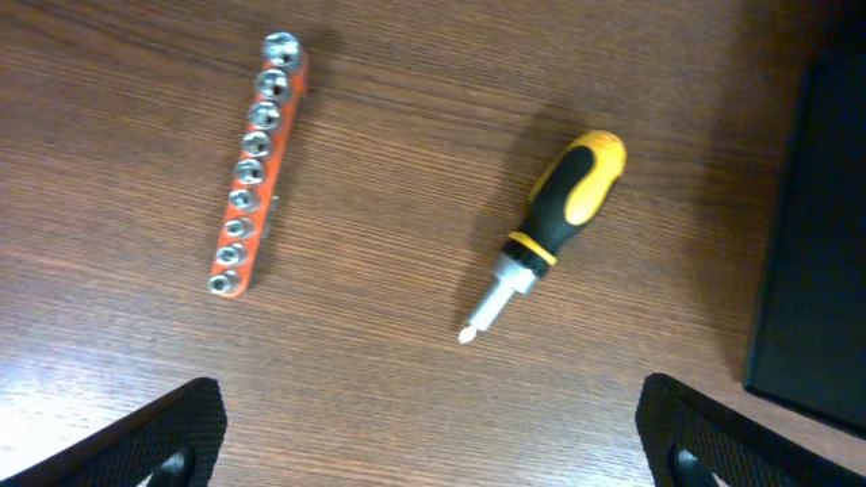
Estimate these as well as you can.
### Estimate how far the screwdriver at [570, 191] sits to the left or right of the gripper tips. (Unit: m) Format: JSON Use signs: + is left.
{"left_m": -0.061}

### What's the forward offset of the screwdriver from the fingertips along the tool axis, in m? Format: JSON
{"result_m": 0.115}

